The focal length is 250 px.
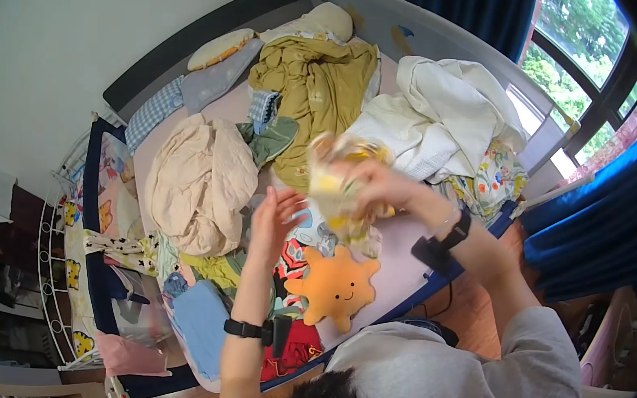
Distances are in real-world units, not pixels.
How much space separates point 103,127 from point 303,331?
1.726 metres

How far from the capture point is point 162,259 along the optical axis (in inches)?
39.30

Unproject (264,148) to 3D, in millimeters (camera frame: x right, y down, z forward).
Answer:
(-234, -224, 1072)

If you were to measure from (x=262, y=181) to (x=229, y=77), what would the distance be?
0.765 meters

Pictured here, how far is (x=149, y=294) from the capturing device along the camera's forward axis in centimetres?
91.7

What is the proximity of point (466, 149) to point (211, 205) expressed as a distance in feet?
3.247

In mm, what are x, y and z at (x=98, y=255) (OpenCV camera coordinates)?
(-927, 223, 738)

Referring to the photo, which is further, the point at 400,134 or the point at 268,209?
the point at 400,134

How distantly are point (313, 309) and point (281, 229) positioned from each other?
19.48 inches

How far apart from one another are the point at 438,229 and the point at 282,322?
11.04 inches

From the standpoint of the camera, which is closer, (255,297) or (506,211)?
(255,297)

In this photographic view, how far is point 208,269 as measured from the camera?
98.7 cm

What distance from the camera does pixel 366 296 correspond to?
824 millimetres

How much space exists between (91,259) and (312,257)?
0.928 m

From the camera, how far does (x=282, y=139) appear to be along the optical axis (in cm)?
104.2

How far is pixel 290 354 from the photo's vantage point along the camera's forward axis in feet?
2.504

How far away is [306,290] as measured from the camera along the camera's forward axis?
0.838 metres

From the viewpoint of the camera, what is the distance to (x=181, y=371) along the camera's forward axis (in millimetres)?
759

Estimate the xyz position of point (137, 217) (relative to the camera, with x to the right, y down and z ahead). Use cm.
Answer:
(-105.9, 9.4, 119.4)

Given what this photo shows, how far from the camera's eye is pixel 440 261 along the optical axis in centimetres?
35.4
